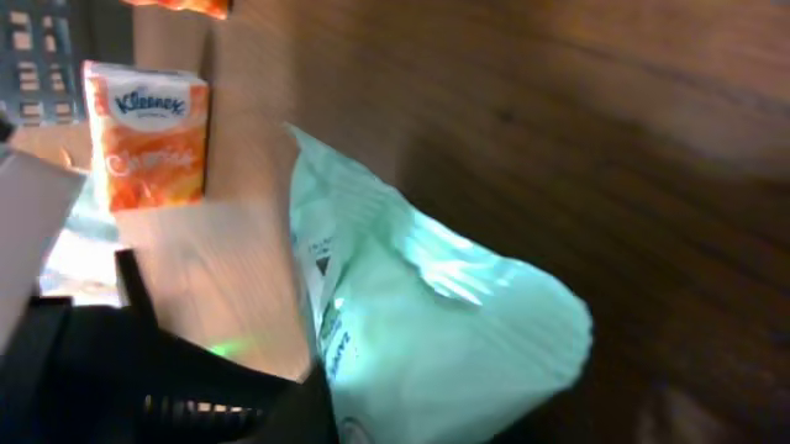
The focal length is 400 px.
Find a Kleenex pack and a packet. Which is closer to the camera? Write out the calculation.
Kleenex pack: at (146, 133), depth ≈ 19.9 cm
Packet: at (432, 333), depth ≈ 7.8 cm
Comparison: 7.8 < 19.9
Closer: packet
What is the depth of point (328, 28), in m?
0.121
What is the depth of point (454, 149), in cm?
9.0
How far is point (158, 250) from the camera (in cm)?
37.8
